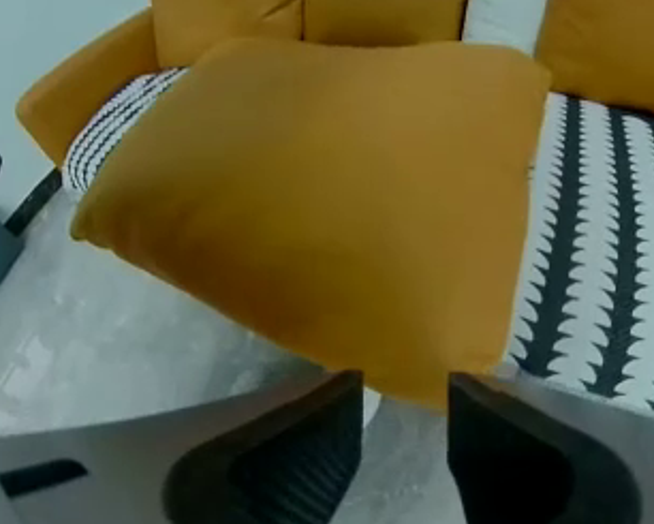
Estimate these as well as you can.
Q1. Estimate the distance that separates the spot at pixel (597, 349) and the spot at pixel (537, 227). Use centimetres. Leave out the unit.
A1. 12.7

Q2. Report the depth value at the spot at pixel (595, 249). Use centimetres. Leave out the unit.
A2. 24.0

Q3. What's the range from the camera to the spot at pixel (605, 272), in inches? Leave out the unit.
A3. 9.0

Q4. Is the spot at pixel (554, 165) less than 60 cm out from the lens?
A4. Yep.

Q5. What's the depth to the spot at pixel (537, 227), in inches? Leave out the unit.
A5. 10.5

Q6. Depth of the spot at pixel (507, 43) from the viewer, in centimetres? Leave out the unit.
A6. 38.4

